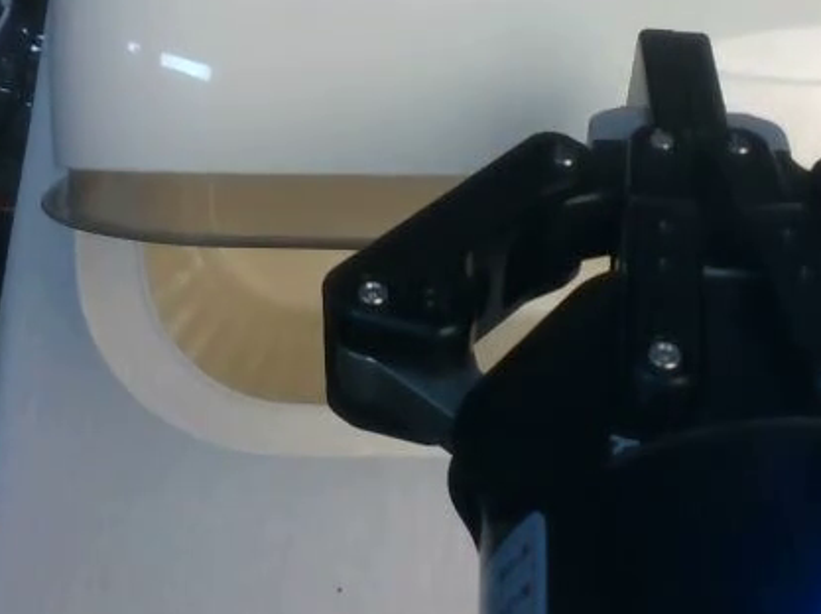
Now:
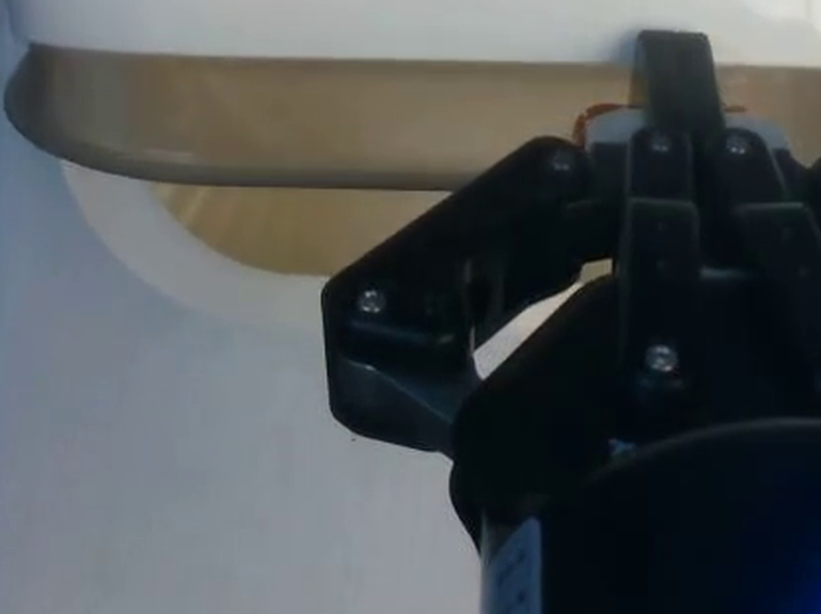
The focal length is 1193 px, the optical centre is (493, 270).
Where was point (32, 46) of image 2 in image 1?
[69, 170]
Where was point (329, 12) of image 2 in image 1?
[332, 140]
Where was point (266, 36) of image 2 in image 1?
[278, 159]
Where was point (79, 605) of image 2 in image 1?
out of view
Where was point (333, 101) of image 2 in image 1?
[334, 213]
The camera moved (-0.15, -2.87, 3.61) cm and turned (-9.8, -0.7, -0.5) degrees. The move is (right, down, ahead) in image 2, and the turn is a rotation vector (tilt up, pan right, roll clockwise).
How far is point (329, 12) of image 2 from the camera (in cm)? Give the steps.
Match in image 1: (332, 140)
Lens distortion: small
Without the rotation = (332, 140) rotated by (9.8, 0.7, 0.5) degrees = (344, -74)
Parallax in y = -74 - 12 = -86 px
Pixels from centre = -74 - 270 = -344 px
Depth = (focal length · move down - pixels from centre · move ahead) / parallax = (1193 · (-2.87) - (-344) · 3.61) / (-86) = (-3423.91 - (-1241.84)) / (-86) = -2182.07 / (-86) = 25.4 cm
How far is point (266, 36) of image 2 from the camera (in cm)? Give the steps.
Match in image 1: (278, 159)
Lens distortion: small
Without the rotation = (278, 159) rotated by (9.8, 0.7, 0.5) degrees = (288, -54)
Parallax in y = -54 - 36 = -90 px
Pixels from centre = -54 - 270 = -324 px
Depth = (focal length · move down - pixels from centre · move ahead) / parallax = (1193 · (-2.87) - (-324) · 3.61) / (-90) = (-3423.91 - (-1169.64)) / (-90) = -2254.27 / (-90) = 25.0 cm
